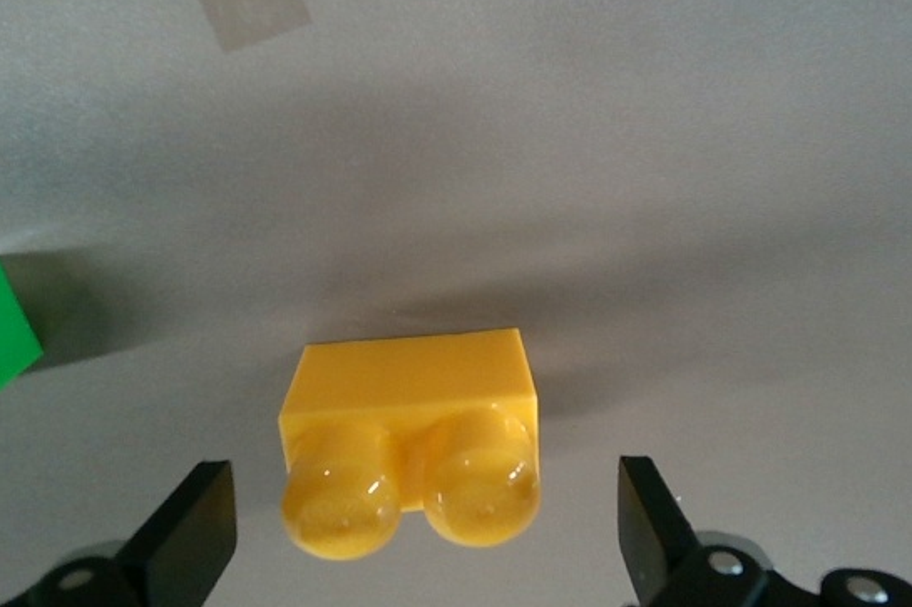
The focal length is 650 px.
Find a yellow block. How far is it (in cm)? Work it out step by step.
Position in the image: (410, 440)
Edge pixels: (283, 455), (538, 435)
Size in the image = √((538 − 283)² + (455 − 435)²) = 256 px
True size ≈ 6.2 cm
Depth = focal length × true size / size in the image = 650 × 6.2 / 256 = 15.7 cm
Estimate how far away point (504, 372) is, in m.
0.169
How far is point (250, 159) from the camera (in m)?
0.169
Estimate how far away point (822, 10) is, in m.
0.169
